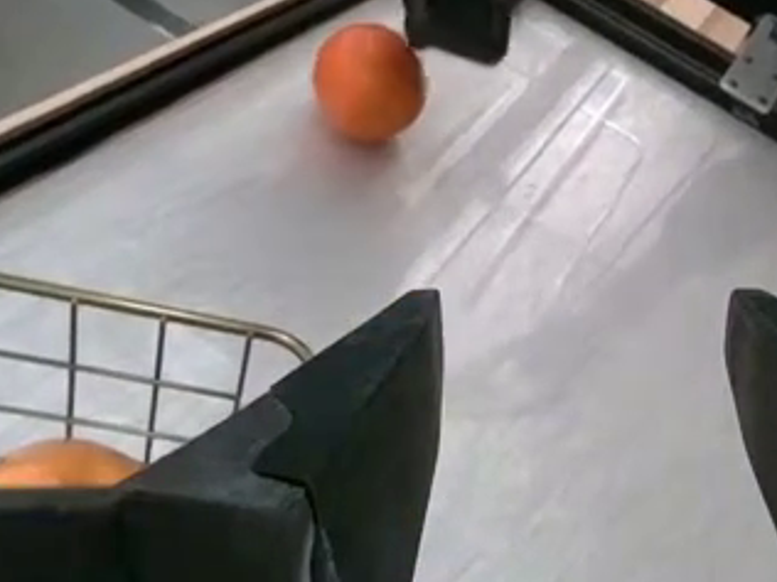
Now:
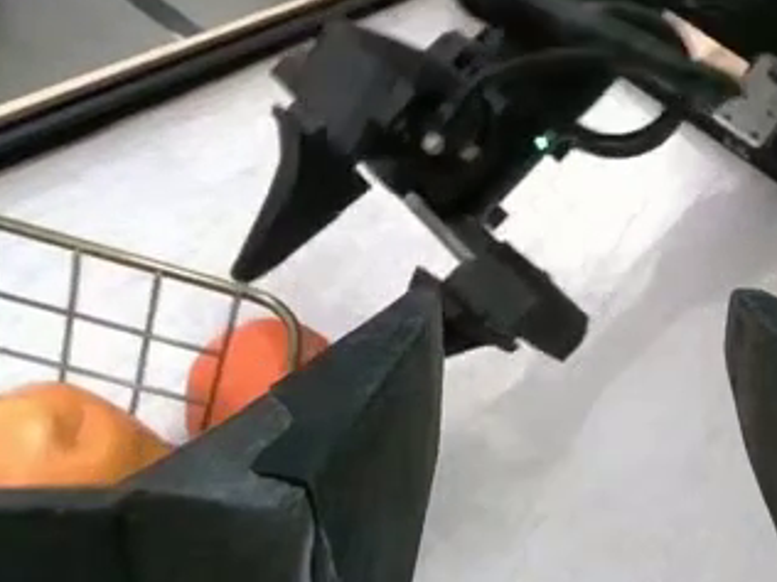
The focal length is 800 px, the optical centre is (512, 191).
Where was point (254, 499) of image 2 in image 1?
on the gripper
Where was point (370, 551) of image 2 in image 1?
on the gripper
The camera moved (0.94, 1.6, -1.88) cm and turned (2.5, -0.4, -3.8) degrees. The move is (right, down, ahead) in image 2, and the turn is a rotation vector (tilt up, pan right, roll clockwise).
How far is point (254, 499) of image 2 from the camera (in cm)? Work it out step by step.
In image 1: it moves with the camera, so can't triangulate
Depth by eye ≈ 5.6 cm
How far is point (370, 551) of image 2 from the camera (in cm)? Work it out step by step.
In image 1: it moves with the camera, so can't triangulate
Depth by eye ≈ 7.3 cm
